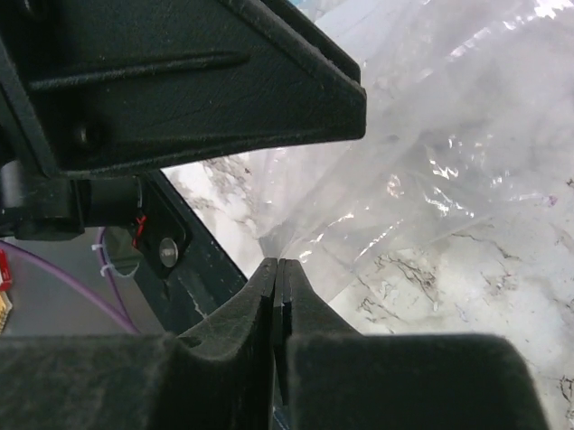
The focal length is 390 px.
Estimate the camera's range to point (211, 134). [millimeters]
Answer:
Approx. 105 mm.
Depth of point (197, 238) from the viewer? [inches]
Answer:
Approx. 15.1 in.
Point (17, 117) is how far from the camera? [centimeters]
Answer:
Approx. 9.0 cm.
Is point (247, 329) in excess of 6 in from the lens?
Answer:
No.
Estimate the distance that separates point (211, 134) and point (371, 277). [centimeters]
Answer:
Approx. 19.2 cm.
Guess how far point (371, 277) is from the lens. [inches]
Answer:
Approx. 10.6 in.
